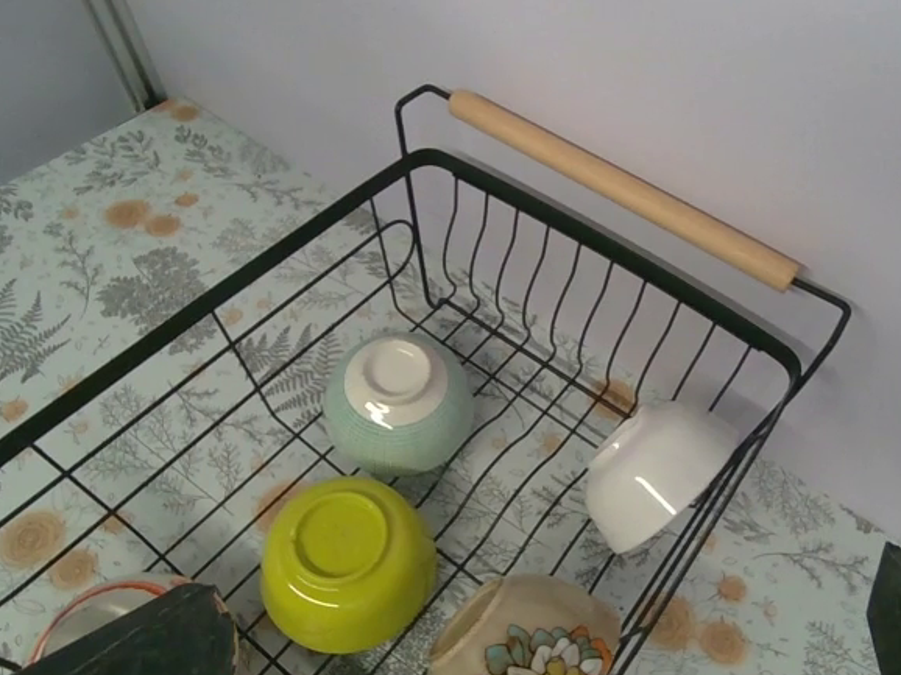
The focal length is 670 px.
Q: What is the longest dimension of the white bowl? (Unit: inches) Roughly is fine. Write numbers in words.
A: four inches
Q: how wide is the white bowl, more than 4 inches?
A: nope
